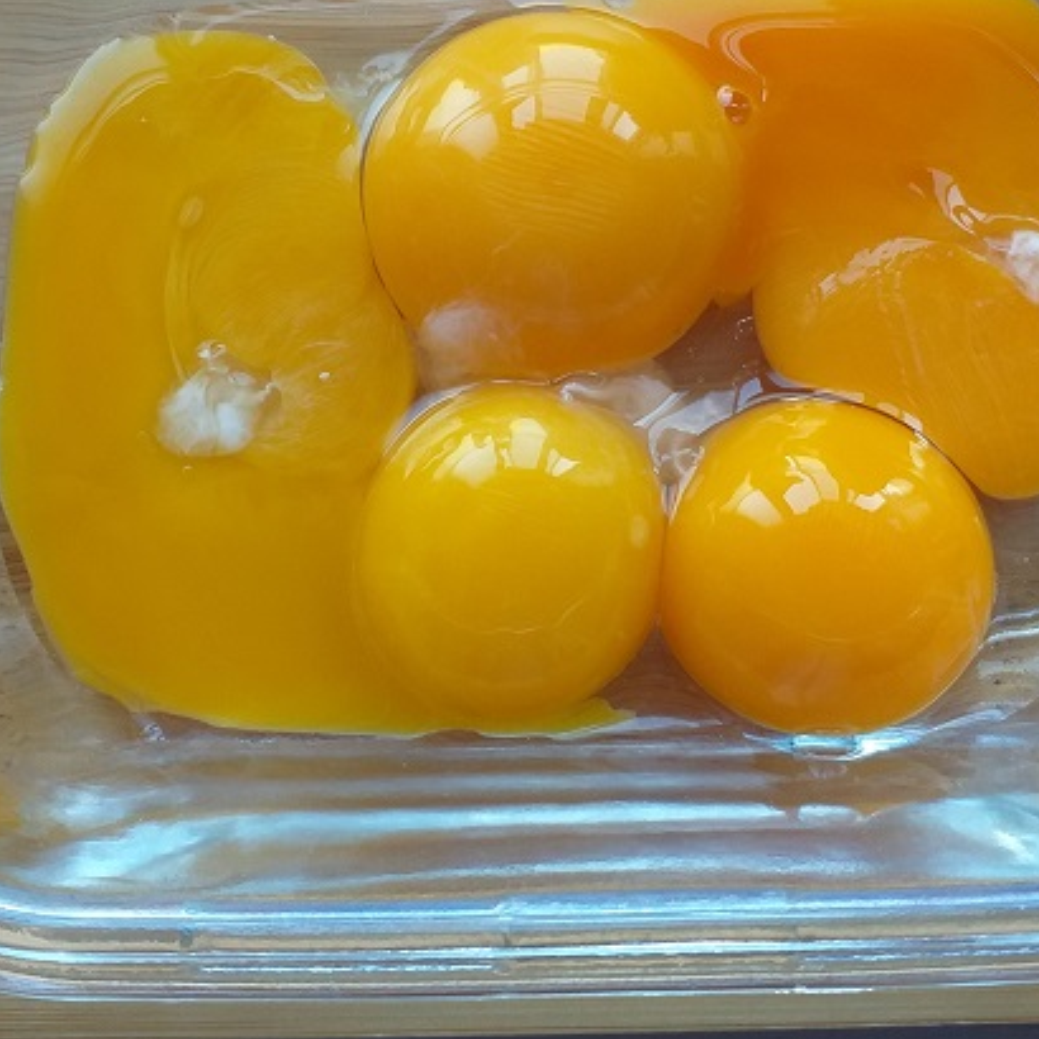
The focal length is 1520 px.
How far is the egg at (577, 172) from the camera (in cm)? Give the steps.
Endpoints: (361, 193), (747, 193)
Actual size ≈ 4.8 cm
Size in pixels = 747 - 361 = 386 px
Distance = focal length · actual size / size in pixels = 1520 · 4.8 / 386 = 18.9 cm
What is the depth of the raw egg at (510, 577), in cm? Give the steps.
Endpoints: (510, 383), (510, 730)
Actual size ≈ 4.1 cm
Size in pixels = 730 - 383 = 347 px
Distance = focal length · actual size / size in pixels = 1520 · 4.1 / 347 = 18.0 cm
